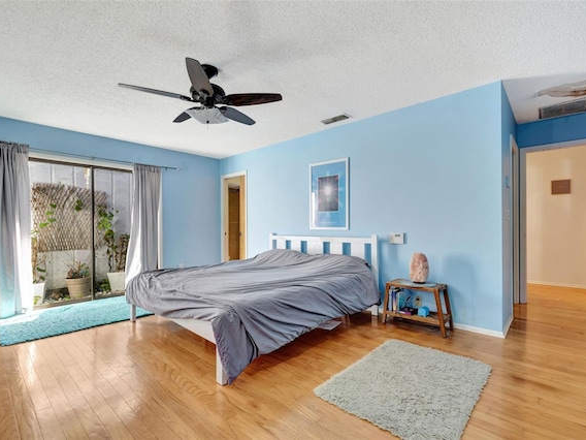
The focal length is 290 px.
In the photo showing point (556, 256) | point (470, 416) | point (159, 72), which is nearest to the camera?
point (470, 416)

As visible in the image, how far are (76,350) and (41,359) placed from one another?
239 mm

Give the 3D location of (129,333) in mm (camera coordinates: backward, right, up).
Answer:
(-3149, -1712, -1186)

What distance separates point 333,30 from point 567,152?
5087mm

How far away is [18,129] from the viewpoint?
154 inches

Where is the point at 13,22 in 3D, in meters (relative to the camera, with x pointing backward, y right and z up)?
(-2.03, -1.86, 1.32)

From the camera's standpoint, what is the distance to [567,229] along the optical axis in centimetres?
474

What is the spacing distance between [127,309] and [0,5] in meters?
3.32

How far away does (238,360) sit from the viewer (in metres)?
1.99

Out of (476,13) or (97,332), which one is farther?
(97,332)

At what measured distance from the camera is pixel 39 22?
2.03 m

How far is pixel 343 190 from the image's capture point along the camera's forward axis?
400 cm

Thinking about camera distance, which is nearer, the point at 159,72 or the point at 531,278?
the point at 159,72

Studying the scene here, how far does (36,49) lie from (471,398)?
395 cm

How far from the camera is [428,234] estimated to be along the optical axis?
3220 mm

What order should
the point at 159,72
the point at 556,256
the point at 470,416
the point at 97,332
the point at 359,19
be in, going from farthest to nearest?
1. the point at 556,256
2. the point at 97,332
3. the point at 159,72
4. the point at 359,19
5. the point at 470,416

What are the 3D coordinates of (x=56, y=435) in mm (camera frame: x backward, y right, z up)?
(-1619, -1264, -1151)

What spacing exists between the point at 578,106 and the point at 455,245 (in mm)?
2215

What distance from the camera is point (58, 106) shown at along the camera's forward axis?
11.3 ft

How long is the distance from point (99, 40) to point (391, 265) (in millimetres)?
3467

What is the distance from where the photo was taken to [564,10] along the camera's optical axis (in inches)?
70.6

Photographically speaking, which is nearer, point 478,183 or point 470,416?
point 470,416

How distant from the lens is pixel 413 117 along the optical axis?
335 cm
